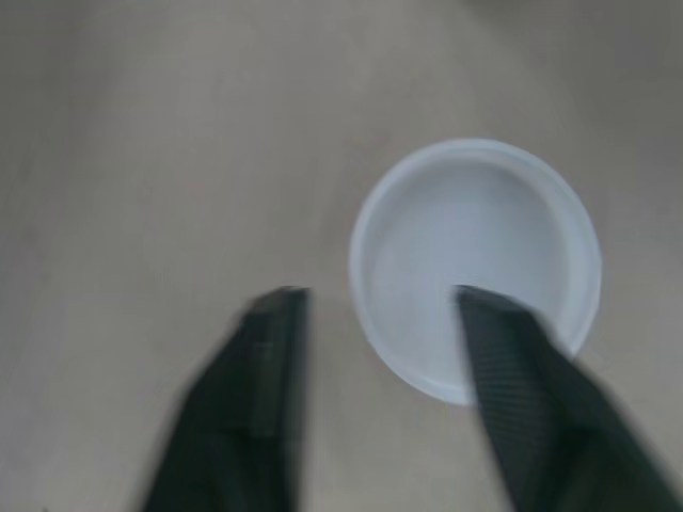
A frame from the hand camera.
[request] Camera-to-pixel (426, 224) range?
[reply] 0.115 m, roughly.
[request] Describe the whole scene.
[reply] A shallow, round white object, like a lid or dish, rests on a dull greyish-brown surface. Two dark, blurry gripper fingers come up from the bottom edge, and the right one overlaps part of the white object. The rest of the surface is mostly bare, and the lighting is dim.
[request] I want to know how far pixel (526, 195) is from the camera.
[reply] That's 0.116 m.
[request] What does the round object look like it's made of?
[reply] It looks like plastic.
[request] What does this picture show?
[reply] A round white dish or lid with a raised rim sits on a plain greyish-brown surface, with two dark gripper fingers reaching in from the bottom.
